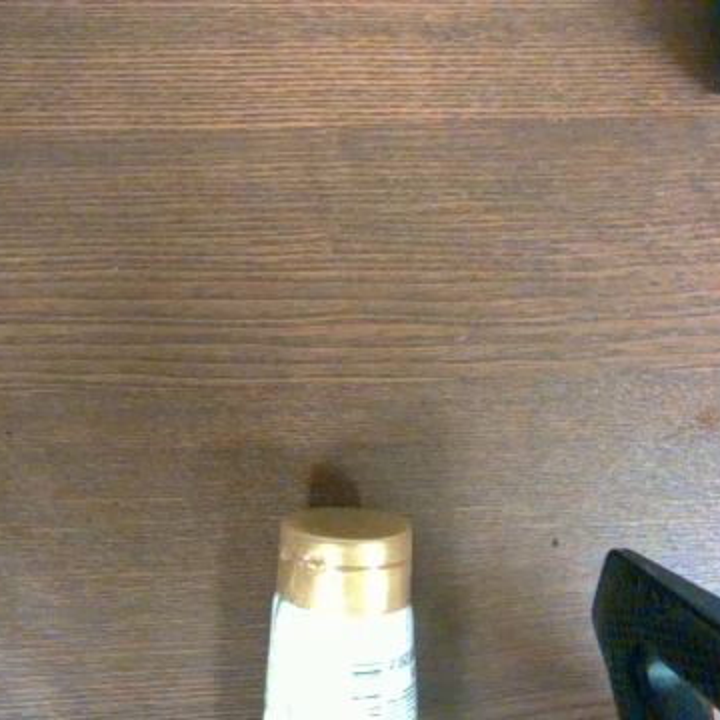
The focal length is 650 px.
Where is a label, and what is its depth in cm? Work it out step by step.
Position in the image: (343, 659)
Edges: (269, 658), (413, 658)
Apparent size = 413 - 269 = 144 px
Real size ~ 5.0 cm
Distance = focal length * real size / apparent size = 650 * 5.0 / 144 = 22.6 cm
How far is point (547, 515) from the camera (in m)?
0.26
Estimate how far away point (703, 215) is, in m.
0.27
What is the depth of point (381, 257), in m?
0.26
